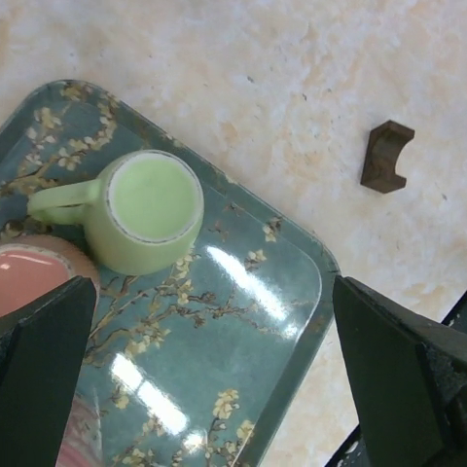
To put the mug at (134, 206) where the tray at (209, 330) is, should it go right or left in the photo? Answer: Right
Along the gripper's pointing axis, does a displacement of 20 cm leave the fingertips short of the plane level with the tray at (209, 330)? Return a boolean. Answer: False
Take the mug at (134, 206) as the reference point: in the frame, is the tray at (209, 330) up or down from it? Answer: Down
